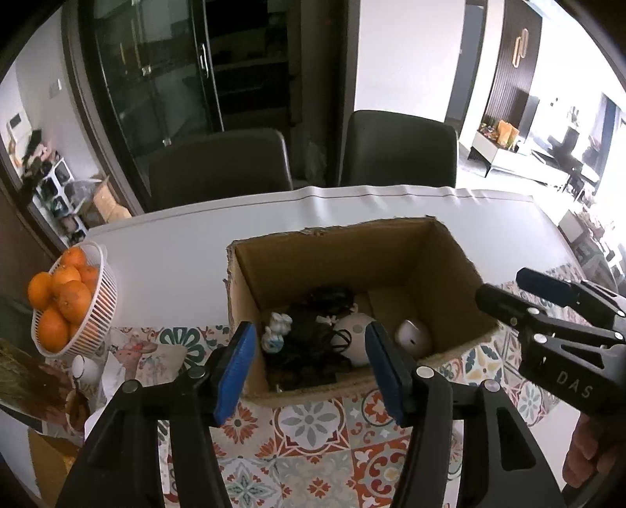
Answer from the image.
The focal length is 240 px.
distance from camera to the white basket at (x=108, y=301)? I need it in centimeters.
That's 31.4 cm.

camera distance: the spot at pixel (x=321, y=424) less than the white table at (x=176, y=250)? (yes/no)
yes

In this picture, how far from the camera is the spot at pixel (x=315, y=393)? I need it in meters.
Depth: 0.148 m.

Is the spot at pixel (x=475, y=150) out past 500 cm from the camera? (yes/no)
no

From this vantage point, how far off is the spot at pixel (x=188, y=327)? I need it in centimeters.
It's 32.9 cm away.

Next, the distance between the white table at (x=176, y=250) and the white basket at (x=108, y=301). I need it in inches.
I get 6.8 in.

